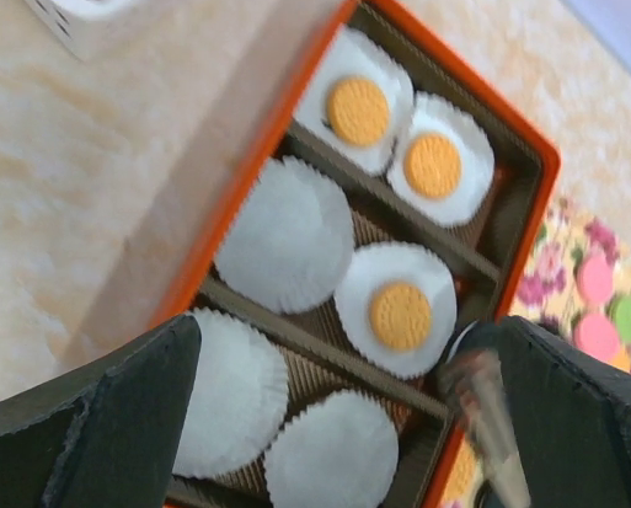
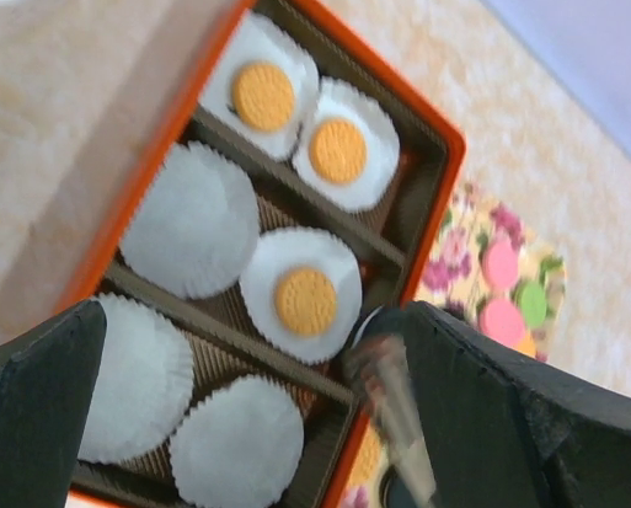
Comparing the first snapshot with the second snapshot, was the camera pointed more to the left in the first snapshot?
yes
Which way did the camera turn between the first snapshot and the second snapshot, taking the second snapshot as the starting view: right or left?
left
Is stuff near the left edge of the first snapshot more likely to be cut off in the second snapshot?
yes
